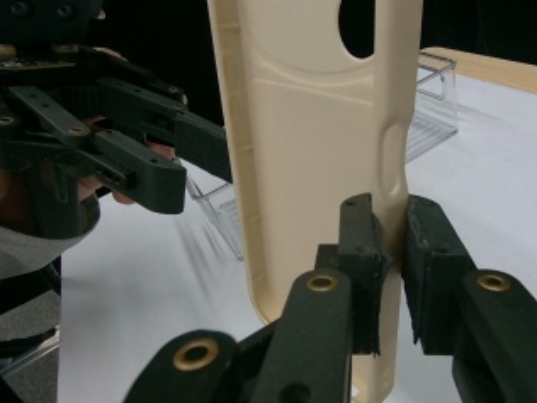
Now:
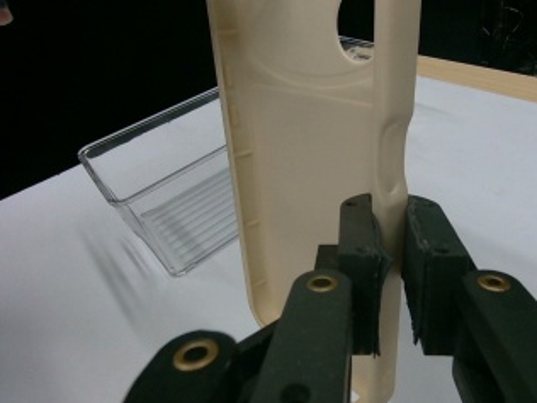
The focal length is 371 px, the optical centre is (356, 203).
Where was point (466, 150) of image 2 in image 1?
[515, 160]
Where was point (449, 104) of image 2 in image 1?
[507, 111]
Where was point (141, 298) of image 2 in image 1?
[215, 276]
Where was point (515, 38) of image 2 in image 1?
out of view
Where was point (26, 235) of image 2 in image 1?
[137, 217]
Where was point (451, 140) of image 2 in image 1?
[501, 149]
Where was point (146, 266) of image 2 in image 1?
[221, 250]
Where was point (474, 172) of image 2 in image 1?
[520, 183]
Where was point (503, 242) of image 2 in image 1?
[535, 255]
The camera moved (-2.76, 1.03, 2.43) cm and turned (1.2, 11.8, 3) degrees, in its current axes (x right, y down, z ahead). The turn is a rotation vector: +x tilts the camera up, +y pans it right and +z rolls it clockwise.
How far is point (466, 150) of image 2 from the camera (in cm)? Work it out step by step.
Match in image 1: (515, 160)
Lens distortion: small
Corrected for the turn = (515, 160) rotated by (-1.2, -11.8, -3) degrees = (429, 164)
Parallax in x = 429 - 466 = -37 px
Pixels from centre = 429 - 356 = 73 px
Depth = (focal length * move right - pixels from centre * move ahead) / parallax = (371 * (-2.76) - 73 * 2.43) / (-37) = (-1023.96 - 177.39) / (-37) = -1201.35 / (-37) = 32.5 cm
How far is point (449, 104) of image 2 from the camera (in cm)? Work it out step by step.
Match in image 1: (507, 111)
Lens distortion: small
Corrected for the turn = (507, 111) rotated by (-1.2, -11.8, -3) degrees = (419, 119)
Parallax in x = 419 - 449 = -30 px
Pixels from centre = 419 - 356 = 63 px
Depth = (focal length * move right - pixels from centre * move ahead) / parallax = (371 * (-2.76) - 63 * 2.43) / (-30) = (-1023.96 - 153.09) / (-30) = -1177.05 / (-30) = 39.2 cm
